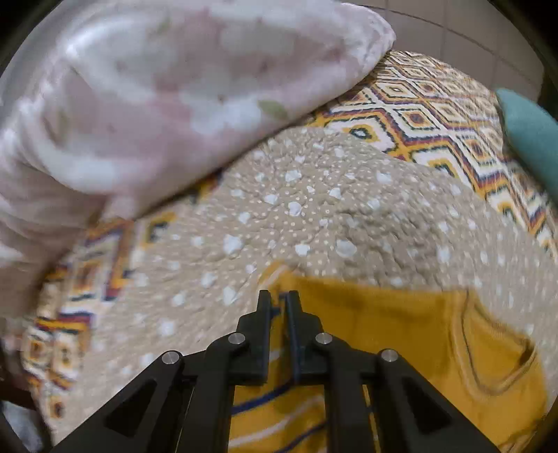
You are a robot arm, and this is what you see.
In camera coordinates, the spot at pixel <346, 108> has a depth of 29.1cm.
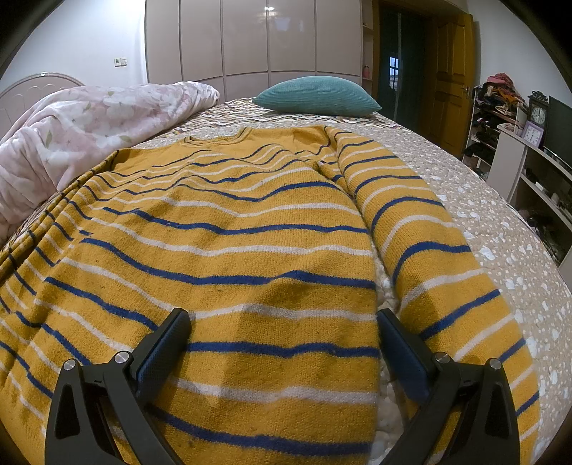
In camera coordinates, the spot at pixel <210, 285> has a depth of 11.4cm.
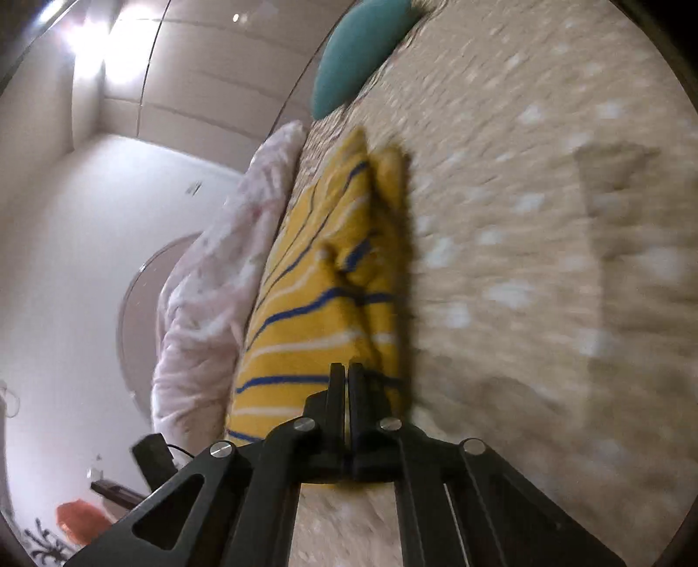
In camera coordinates, the spot at pixel <230, 198> has a depth of 93.4cm.
